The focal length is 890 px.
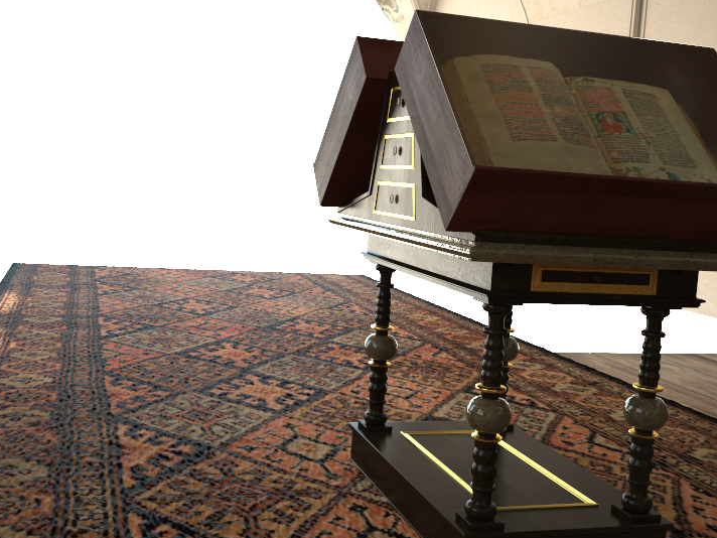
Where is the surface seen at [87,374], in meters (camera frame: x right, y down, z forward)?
(-1.71, 0.66, 5.63)

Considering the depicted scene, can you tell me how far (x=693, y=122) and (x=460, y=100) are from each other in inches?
34.4

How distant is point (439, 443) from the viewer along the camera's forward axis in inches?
160

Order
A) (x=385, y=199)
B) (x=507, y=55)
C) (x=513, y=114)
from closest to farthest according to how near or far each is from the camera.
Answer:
(x=513, y=114) → (x=507, y=55) → (x=385, y=199)

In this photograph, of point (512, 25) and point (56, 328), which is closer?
point (512, 25)

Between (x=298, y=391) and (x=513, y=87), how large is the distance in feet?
10.2

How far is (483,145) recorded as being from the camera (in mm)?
2684

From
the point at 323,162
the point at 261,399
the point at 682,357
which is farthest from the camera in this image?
the point at 682,357

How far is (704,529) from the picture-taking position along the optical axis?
12.3ft

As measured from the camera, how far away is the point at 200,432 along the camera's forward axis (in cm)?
455

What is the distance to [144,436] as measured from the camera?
4.43m

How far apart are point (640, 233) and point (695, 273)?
375 millimetres

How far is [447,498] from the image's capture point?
11.1ft

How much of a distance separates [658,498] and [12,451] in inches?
116

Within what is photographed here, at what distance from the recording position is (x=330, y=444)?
452cm

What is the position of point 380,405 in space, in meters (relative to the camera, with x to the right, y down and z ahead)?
(0.10, 0.64, 4.20)

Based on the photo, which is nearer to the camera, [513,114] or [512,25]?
[513,114]

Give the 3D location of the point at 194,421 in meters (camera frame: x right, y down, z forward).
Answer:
(-0.87, 0.81, 4.75)

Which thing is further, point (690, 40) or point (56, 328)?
point (690, 40)

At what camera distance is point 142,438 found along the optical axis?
4410 millimetres

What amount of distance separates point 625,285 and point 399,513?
52.1 inches

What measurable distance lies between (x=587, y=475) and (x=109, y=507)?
1953 millimetres

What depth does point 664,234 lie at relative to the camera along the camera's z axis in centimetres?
299
